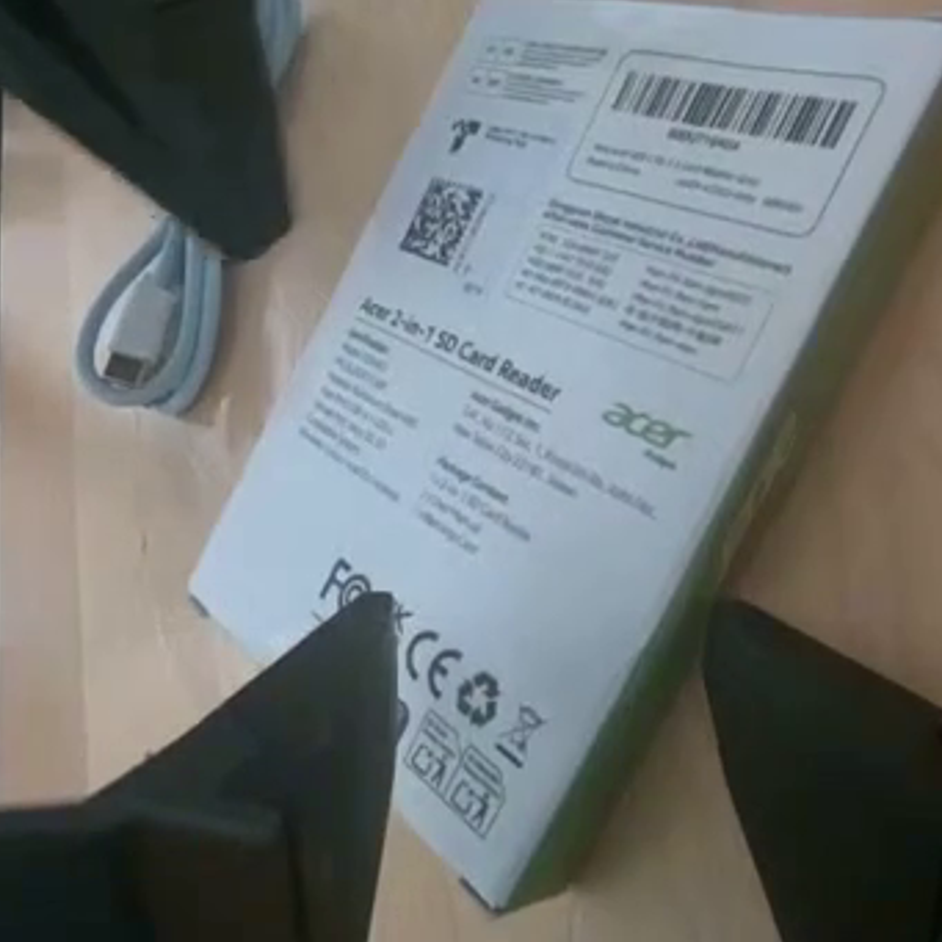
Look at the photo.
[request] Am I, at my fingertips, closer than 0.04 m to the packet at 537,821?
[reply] yes
